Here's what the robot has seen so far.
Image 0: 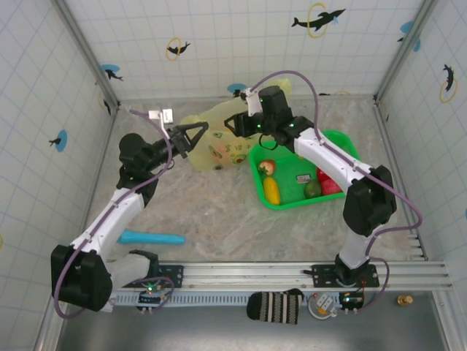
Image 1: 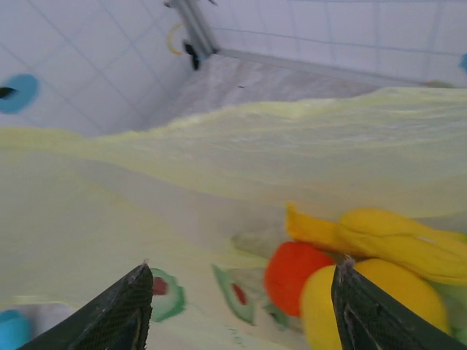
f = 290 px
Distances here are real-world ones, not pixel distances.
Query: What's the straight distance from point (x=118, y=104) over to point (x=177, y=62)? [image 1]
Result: Somewhere around 17.7 centimeters.
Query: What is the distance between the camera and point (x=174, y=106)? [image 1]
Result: It's roughly 62.0 centimeters from the lens.
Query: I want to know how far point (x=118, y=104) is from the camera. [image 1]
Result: About 62.5 centimeters from the camera.
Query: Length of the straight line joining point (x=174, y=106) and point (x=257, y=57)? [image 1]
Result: Around 20.8 centimeters, point to point.
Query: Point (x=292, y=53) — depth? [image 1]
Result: Maybe 56.2 centimeters.
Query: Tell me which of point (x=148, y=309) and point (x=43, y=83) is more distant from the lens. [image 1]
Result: The more distant is point (x=43, y=83).
